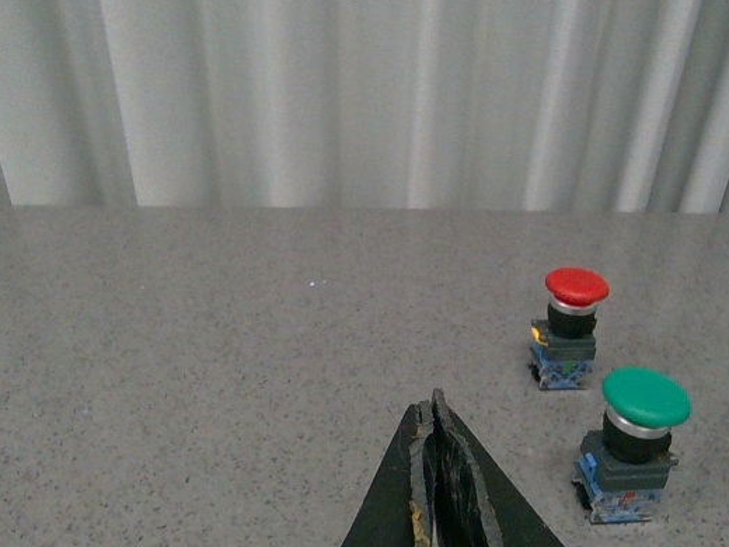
What is the distance between the camera and the point at (25, 11), in mm? 595
what depth is the point at (641, 118) at
Give it in mm. 626
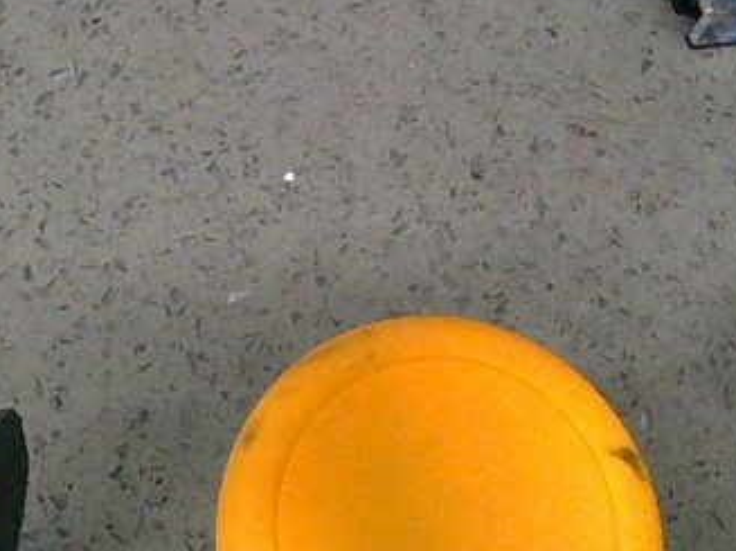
What is the distance between the camera and the point at (512, 392), in mm? 82
what depth is the point at (404, 59) at
Give it in mm. 188
